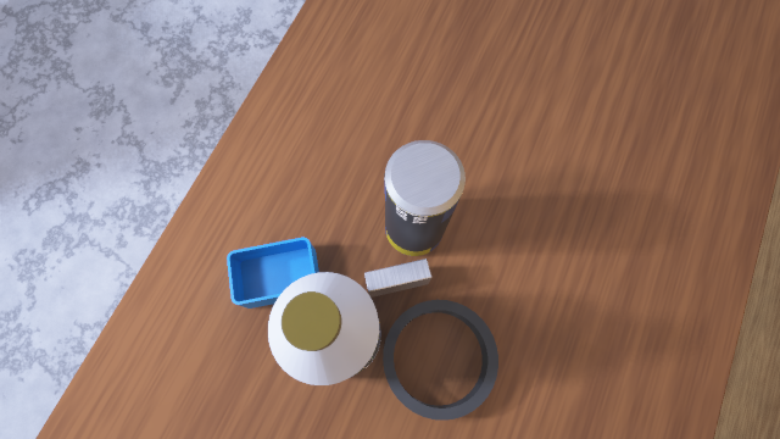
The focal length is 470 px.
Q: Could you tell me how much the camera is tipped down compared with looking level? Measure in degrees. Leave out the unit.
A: 74
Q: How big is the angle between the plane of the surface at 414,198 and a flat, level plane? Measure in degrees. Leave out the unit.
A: 1
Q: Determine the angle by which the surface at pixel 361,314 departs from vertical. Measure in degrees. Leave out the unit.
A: 32
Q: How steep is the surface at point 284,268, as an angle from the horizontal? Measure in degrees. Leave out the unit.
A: 0
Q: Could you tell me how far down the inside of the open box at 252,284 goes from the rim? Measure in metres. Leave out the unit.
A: 0.03
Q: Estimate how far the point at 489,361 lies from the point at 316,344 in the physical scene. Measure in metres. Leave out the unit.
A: 0.19
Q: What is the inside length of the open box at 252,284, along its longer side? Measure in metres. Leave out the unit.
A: 0.07
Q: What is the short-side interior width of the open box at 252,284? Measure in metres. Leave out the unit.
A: 0.04
